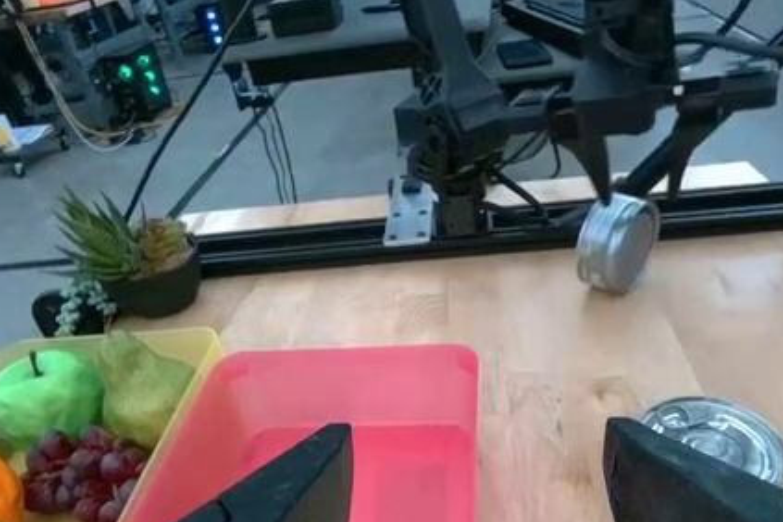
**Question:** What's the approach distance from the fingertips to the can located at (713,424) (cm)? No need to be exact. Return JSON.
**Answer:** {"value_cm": 23}

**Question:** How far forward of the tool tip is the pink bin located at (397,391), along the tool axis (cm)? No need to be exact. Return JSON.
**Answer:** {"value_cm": 30}

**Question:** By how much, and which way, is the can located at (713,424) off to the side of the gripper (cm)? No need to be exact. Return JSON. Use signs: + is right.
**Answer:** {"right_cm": 17}

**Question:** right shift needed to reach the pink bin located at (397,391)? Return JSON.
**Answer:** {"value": false}

